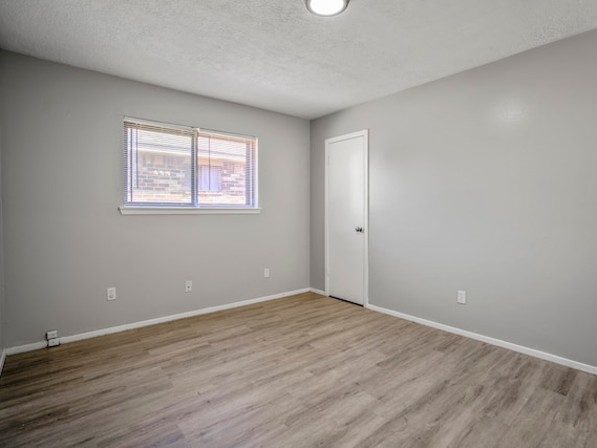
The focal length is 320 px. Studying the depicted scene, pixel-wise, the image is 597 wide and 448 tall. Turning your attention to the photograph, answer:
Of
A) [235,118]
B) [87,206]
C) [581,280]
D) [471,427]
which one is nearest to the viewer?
[471,427]

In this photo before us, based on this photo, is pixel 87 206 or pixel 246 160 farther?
pixel 246 160

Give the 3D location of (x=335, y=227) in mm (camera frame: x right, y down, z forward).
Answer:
(517, 44, 4461)

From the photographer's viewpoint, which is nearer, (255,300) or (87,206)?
(87,206)

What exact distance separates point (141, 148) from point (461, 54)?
3.19 metres

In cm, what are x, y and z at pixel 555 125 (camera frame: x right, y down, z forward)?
(205, -79, 249)

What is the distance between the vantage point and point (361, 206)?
4091 mm

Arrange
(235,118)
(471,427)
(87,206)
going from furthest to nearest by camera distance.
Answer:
(235,118) → (87,206) → (471,427)

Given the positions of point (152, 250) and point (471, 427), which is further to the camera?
point (152, 250)

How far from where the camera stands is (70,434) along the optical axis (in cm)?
179

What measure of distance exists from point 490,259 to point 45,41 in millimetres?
4161

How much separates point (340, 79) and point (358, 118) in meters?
0.92

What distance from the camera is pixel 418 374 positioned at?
7.78 ft

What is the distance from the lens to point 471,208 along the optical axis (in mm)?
3031

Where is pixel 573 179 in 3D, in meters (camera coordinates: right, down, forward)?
(2.13, -0.34, 2.42)

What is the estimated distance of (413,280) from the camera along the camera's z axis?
11.5 ft

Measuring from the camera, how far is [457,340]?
2.98 m

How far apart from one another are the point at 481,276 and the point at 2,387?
3854 millimetres

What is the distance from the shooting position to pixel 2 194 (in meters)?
2.75

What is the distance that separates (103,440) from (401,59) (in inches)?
134

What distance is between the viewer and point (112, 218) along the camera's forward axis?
3.25m

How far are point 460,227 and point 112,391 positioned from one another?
3.18 metres

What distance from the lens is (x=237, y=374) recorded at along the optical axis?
2.43 meters
